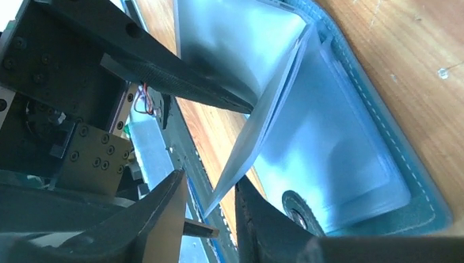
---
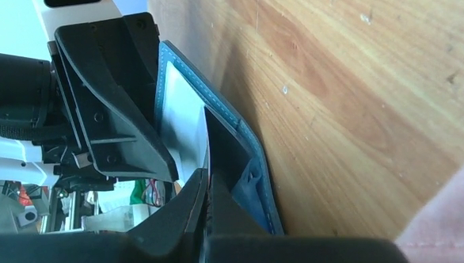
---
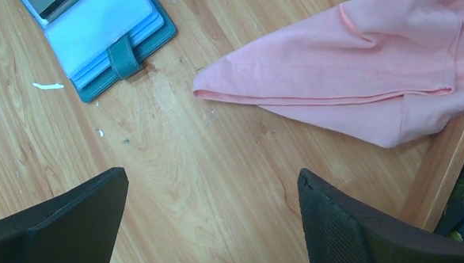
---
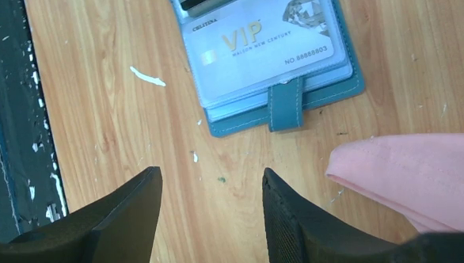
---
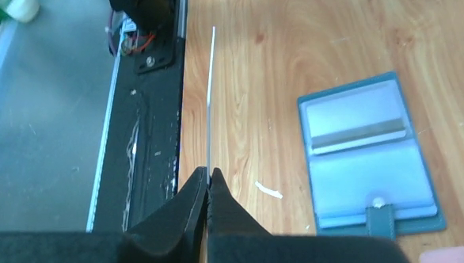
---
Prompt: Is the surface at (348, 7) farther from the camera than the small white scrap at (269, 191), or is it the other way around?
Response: The surface at (348, 7)

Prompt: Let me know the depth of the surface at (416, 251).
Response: 28.1 cm

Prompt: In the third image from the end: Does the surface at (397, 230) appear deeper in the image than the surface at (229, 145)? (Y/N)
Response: N

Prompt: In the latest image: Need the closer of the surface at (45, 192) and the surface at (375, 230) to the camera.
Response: The surface at (375, 230)

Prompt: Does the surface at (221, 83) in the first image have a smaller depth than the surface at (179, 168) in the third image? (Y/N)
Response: Y

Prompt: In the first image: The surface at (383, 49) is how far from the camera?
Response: 11.2 cm

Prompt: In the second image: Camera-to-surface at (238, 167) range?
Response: 14.8 cm

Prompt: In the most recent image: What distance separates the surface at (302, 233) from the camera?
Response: 32.3 cm

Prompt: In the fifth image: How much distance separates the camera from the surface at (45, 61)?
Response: 65.2 cm

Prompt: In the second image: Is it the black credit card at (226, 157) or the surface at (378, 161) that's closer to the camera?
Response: The surface at (378, 161)

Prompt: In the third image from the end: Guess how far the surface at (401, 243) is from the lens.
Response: 7.0 cm

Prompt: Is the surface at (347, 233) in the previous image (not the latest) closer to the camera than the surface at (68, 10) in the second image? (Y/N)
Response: Y

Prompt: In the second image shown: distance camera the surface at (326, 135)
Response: 9.9 cm

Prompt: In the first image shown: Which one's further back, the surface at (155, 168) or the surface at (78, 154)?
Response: The surface at (155, 168)

